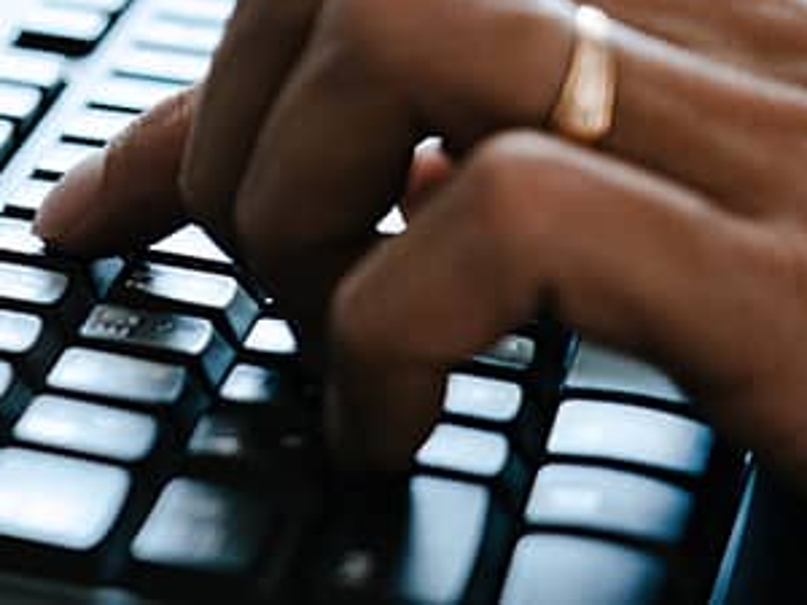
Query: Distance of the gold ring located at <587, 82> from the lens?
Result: 50.9cm
